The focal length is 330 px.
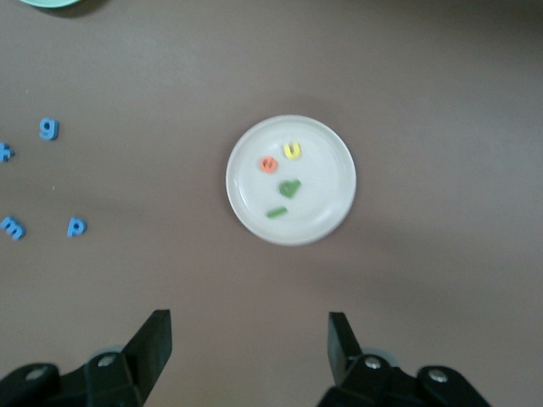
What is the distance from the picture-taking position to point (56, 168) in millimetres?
540

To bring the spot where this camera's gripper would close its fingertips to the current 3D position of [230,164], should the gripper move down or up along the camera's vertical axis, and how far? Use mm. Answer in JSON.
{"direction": "up", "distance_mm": 122}

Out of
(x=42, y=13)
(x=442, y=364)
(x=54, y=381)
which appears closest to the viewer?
(x=54, y=381)

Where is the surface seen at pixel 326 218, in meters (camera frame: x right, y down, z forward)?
(0.084, 0.022, 0.526)

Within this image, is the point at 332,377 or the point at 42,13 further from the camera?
the point at 332,377

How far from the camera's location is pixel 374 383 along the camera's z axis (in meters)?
0.099

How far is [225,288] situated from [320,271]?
16.7 cm

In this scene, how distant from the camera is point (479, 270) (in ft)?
1.799

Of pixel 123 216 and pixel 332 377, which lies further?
pixel 332 377

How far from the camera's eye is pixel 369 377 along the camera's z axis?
0.335 ft

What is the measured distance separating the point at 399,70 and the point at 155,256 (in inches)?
19.44

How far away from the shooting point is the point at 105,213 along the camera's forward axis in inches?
21.77

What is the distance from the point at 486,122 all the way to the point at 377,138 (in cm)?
16.8

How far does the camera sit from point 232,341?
1.947ft

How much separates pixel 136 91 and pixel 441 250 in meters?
0.556

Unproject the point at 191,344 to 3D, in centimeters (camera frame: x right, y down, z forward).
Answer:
(-15.1, 25.6, 59.9)

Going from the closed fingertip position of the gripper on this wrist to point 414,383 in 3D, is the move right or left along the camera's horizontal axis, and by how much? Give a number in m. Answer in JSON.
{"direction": "right", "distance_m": 0.056}

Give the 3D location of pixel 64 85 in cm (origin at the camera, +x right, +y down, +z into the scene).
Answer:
(-32.8, -18.8, 51.2)

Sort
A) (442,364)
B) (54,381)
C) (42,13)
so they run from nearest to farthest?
(54,381) → (42,13) → (442,364)

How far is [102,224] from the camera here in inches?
21.94

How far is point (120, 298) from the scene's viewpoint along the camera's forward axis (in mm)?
586

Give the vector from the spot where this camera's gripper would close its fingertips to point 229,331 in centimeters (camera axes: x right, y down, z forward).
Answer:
(-6.9, 16.9, 42.6)

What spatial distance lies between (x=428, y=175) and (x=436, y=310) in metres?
0.239

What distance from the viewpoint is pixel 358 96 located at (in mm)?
499

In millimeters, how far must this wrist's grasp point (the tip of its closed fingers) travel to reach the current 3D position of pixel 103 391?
79

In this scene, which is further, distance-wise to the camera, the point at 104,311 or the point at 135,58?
the point at 104,311

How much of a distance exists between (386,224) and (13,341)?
71.3cm
